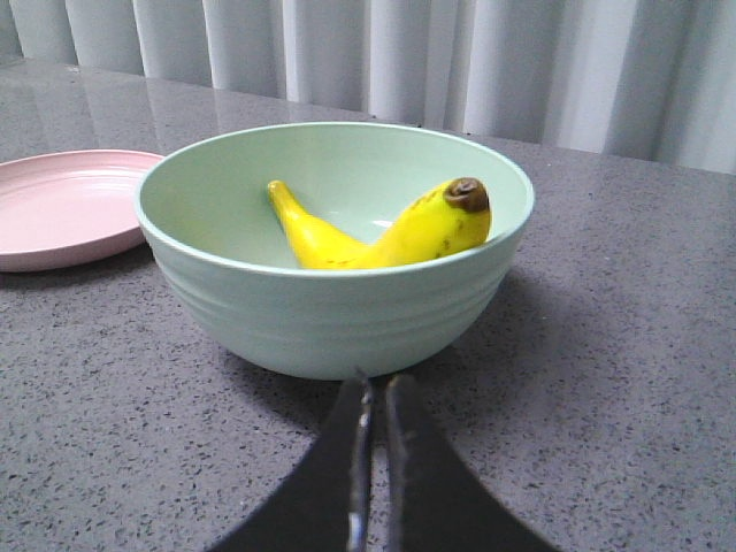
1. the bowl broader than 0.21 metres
no
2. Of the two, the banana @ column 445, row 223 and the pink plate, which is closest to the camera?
banana
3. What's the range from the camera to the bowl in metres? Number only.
0.219
